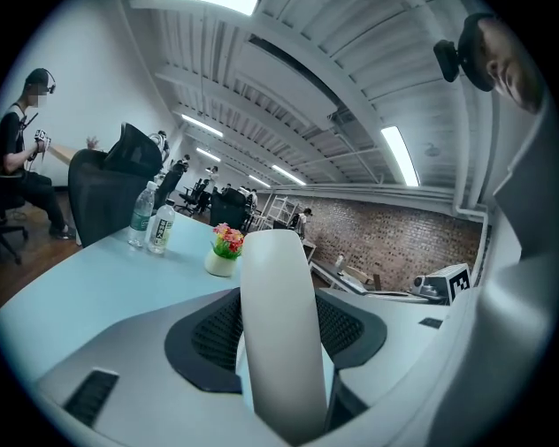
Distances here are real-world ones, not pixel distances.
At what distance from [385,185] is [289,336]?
319.3 centimetres

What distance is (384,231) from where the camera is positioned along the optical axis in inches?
95.94

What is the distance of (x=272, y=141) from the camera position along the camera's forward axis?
3.486m

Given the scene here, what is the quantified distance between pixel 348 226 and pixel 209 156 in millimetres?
5219

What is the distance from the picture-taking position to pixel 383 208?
102.45 inches

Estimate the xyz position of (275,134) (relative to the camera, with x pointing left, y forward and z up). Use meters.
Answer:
(0.086, 2.550, 1.909)

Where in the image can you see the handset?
[40,139]

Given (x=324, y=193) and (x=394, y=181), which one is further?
(x=324, y=193)

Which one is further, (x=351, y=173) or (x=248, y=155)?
(x=248, y=155)

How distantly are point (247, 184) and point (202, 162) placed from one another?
1945 mm

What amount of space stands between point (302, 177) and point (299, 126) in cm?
244.0

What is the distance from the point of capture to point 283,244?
10.3 centimetres

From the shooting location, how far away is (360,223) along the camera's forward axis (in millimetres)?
2969

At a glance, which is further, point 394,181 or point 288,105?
point 394,181

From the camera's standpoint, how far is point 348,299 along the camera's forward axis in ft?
0.212

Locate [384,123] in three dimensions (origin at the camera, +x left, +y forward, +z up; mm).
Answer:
(-1492, 1334, 1437)

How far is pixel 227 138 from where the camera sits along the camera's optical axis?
11.479ft

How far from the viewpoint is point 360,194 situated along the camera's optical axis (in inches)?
121.02
